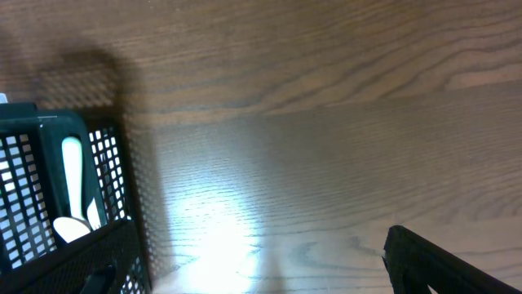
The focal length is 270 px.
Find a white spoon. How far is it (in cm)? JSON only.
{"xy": [71, 229], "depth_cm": 33.6}
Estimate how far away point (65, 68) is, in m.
0.315
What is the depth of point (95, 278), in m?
0.076
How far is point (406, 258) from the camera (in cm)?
8.1
